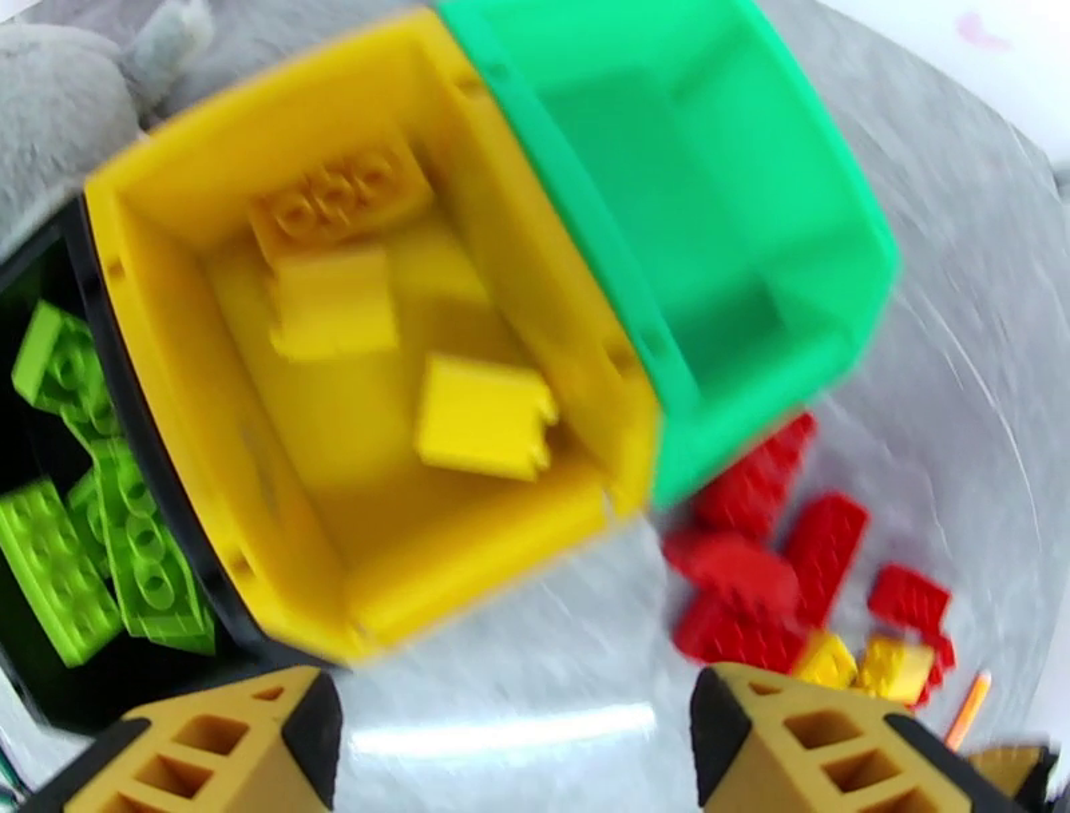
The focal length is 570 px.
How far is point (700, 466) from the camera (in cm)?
19.6
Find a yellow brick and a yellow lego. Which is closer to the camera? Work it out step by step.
Yellow brick: at (827, 665), depth ≈ 23.1 cm
Yellow lego: at (484, 413), depth ≈ 18.3 cm
Depths: 18.3 < 23.1
Closer to the camera: yellow lego
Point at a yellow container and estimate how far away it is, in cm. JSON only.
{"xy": [351, 543], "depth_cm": 20.6}
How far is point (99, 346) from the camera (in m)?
0.120
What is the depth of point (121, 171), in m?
0.118
